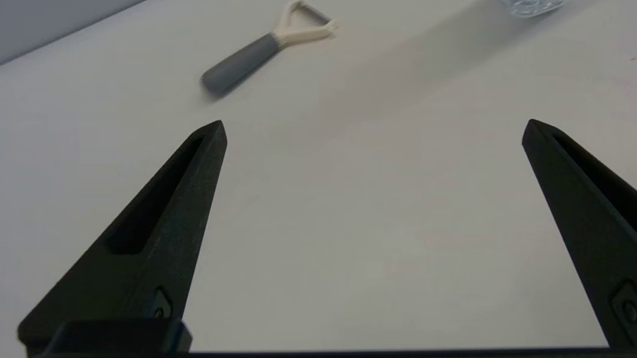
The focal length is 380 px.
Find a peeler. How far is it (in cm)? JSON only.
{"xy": [225, 75], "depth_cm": 35.6}
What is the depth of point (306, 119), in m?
0.340
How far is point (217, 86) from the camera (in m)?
0.356
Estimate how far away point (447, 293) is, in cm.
25.2
